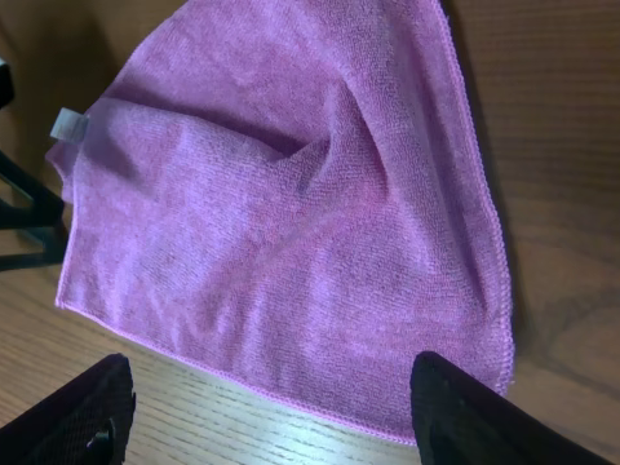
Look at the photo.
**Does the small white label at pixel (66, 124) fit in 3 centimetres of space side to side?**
Yes

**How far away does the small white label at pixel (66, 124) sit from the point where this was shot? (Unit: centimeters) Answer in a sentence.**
The small white label at pixel (66, 124) lies at roughly 26.8 centimetres from the camera.

